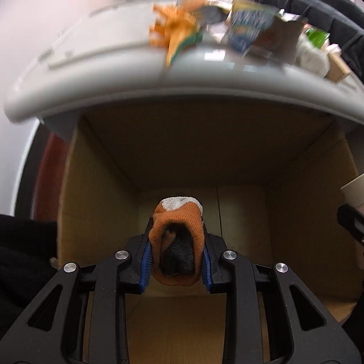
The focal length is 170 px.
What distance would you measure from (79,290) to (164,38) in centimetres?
18.8

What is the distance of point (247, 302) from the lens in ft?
0.16

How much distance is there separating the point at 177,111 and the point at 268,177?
12.31 inches

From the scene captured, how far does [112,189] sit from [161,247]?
195mm

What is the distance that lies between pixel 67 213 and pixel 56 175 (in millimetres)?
458

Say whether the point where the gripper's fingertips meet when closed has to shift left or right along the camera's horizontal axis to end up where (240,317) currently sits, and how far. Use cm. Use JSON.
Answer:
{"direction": "right", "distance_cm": 2.4}

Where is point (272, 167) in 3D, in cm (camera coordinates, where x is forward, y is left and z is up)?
(33.5, -19.5, 3.1)

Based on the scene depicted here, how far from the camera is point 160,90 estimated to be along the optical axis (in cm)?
12.4

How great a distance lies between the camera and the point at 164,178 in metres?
0.37

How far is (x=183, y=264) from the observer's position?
0.09 m

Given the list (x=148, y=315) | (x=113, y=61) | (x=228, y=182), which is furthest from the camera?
(x=228, y=182)

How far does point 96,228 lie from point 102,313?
17.3 centimetres

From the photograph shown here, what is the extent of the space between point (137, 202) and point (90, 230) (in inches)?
9.69

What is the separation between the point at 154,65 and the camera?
0.362 ft

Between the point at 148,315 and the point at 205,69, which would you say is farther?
the point at 148,315

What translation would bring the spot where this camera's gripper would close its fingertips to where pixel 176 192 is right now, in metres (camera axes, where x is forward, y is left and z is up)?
(0.300, 0.010, 0.010)

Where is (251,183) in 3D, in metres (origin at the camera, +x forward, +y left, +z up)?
(0.435, -0.187, -0.005)

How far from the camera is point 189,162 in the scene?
0.970ft

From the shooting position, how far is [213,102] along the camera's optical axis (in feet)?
0.53

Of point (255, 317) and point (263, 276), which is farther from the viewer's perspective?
point (263, 276)

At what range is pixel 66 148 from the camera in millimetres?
505

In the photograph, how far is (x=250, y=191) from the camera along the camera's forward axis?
1.433ft

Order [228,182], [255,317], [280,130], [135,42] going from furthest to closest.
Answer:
[228,182], [280,130], [135,42], [255,317]

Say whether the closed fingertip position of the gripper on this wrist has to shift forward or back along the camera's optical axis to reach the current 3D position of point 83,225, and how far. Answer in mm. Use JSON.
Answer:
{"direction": "forward", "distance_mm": 29}

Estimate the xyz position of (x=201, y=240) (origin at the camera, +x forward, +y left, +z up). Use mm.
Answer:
(87, -10, -31)

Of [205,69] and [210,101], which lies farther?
[210,101]

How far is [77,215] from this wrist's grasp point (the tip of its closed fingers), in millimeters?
104
